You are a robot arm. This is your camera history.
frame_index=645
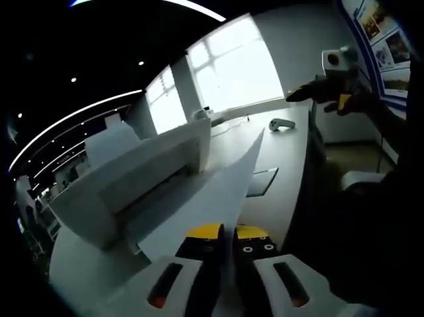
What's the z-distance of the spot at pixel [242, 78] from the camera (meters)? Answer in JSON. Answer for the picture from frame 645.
{"value_m": 2.28}
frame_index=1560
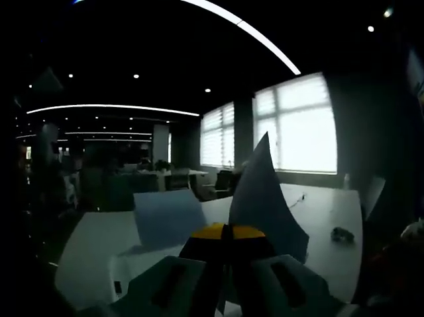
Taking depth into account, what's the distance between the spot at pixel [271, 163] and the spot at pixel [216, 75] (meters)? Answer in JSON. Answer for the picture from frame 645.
{"value_m": 2.83}
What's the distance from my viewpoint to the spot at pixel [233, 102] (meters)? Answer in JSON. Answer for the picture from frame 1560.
{"value_m": 3.77}
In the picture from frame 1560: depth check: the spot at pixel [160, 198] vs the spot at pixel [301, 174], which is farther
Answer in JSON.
{"value": "spot at pixel [301, 174]"}
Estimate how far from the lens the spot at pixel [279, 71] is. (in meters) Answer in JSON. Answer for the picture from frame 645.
{"value_m": 1.82}
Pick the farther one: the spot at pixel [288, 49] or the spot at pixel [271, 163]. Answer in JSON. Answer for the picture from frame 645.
{"value": "spot at pixel [288, 49]"}
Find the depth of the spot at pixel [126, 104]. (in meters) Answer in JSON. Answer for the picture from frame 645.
{"value_m": 4.44}
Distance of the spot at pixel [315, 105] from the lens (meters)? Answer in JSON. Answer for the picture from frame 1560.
{"value_m": 1.99}
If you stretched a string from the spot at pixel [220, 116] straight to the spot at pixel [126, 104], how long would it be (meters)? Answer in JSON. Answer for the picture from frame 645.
{"value_m": 4.48}
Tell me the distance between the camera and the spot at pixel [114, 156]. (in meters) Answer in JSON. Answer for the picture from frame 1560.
{"value_m": 4.13}
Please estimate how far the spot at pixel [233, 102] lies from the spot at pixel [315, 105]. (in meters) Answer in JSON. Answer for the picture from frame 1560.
{"value_m": 2.34}
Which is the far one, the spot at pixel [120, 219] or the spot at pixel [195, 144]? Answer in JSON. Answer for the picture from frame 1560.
{"value": "spot at pixel [195, 144]"}
